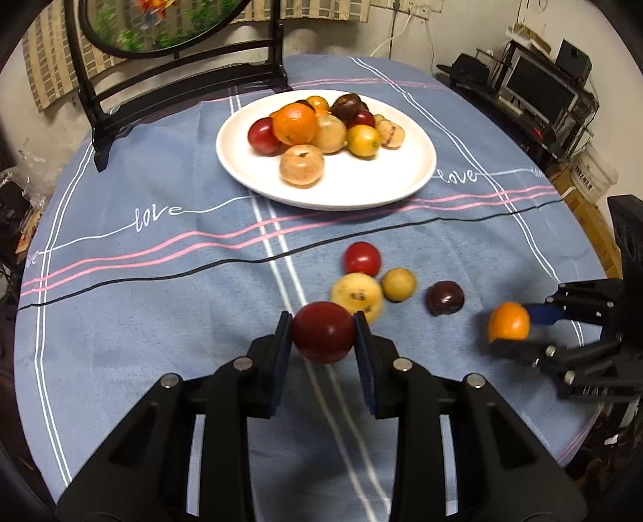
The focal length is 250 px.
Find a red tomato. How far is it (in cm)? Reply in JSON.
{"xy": [362, 258], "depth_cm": 18.3}
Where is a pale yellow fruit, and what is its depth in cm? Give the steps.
Position in the image: (356, 292)
Edges: (335, 282), (382, 306)
Size in the image = √((382 - 335)² + (306 - 282)²) = 53 px
True size ≈ 3.7 cm
Depth = focal length · true size / size in the image = 250 · 3.7 / 53 = 17.5 cm
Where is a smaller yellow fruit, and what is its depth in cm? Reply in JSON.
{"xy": [398, 281], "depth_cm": 18.0}
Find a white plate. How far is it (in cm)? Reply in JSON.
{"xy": [353, 184], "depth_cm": 24.7}
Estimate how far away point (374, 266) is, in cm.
18.4
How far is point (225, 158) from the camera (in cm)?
21.7
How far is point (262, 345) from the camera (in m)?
0.09
